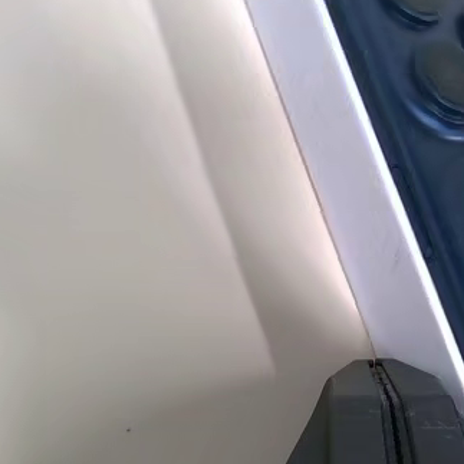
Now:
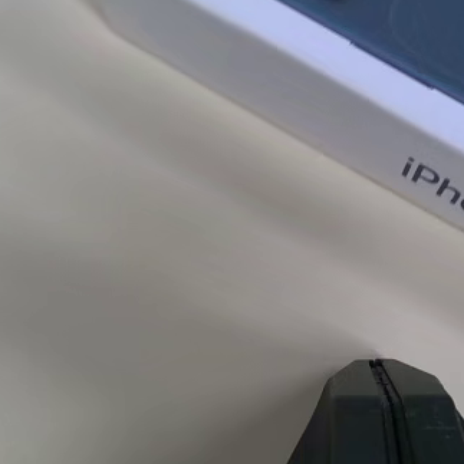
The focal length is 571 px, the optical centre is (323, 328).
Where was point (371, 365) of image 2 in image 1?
on the gripper
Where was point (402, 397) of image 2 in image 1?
on the gripper
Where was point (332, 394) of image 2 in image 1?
on the gripper
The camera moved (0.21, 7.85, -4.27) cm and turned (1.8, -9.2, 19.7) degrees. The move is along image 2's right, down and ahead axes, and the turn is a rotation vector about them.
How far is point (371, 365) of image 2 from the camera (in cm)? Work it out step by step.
Same point in image 1: it moves with the camera, so can't triangulate
Depth ≈ 9.3 cm
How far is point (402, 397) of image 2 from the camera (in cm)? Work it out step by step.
Same point in image 1: it moves with the camera, so can't triangulate
Depth ≈ 7.6 cm
